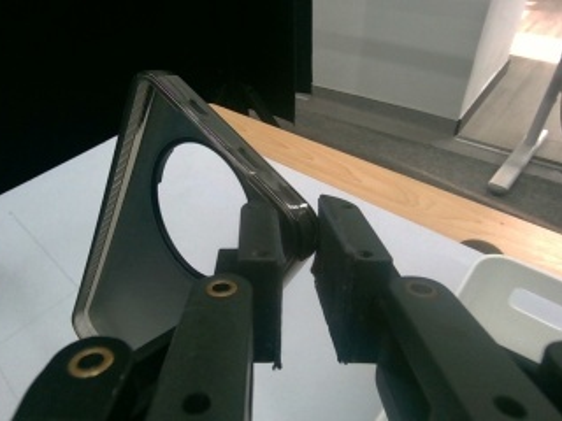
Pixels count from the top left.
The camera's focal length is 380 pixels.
how far away is pixel [150, 172] from the camera in this shot
Tell me briefly.
=> 0.146 metres.
Estimate depth: pixel [151, 86]. Tell me briefly.
=> Somewhere near 0.128 metres.
How far apart, point to point, are pixel [531, 230] and pixel [524, 332]? Tell me briefly.
=> They're about 0.215 metres apart.
which is deeper pixel [531, 230] or pixel [255, 28]
Tell me briefly.
=> Looks like pixel [255, 28].
Say the depth of pixel [524, 332]. Tell me briefly.
=> Around 0.276 metres.
